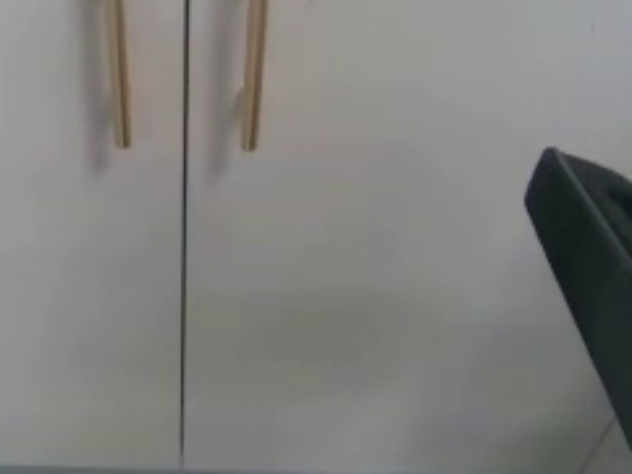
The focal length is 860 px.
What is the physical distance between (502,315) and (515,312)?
10 mm

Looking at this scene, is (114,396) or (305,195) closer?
(305,195)

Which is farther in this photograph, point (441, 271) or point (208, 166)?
point (441, 271)

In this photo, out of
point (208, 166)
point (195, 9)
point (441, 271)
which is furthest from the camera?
point (441, 271)

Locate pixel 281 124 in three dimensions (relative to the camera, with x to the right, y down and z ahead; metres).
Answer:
(-0.024, -0.073, 0.557)

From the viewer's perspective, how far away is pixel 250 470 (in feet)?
2.849

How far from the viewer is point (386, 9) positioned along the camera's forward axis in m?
0.505

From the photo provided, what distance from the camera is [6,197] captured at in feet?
1.866

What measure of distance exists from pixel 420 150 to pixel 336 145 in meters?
0.057

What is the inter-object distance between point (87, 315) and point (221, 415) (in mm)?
186

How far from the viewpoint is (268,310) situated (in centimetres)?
69.0

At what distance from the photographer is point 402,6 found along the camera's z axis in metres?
0.505

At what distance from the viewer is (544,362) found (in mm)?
781

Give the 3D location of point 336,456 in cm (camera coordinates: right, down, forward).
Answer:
(1.6, 21.6, 86.4)

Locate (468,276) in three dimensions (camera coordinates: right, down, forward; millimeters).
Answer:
(111, 30, 688)

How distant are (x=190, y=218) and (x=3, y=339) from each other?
206mm

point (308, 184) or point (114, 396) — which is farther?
point (114, 396)

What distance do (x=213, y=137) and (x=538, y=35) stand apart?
0.670 ft

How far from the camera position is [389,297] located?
69.6 centimetres

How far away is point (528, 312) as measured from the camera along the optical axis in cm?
72.8

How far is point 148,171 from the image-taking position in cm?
57.1

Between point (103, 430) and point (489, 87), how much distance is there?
0.473 m

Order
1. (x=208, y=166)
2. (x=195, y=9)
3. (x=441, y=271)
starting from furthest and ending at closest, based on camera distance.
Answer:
(x=441, y=271), (x=208, y=166), (x=195, y=9)
